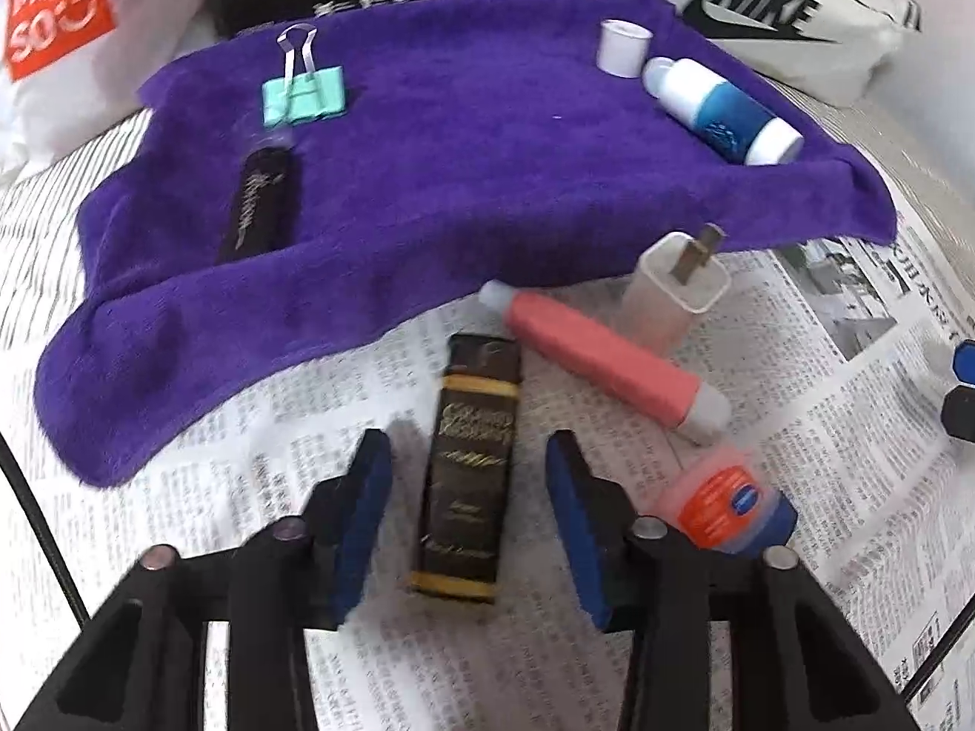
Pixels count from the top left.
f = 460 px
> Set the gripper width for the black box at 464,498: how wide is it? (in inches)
0.8 in, roughly.
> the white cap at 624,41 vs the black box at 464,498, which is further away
That's the white cap.
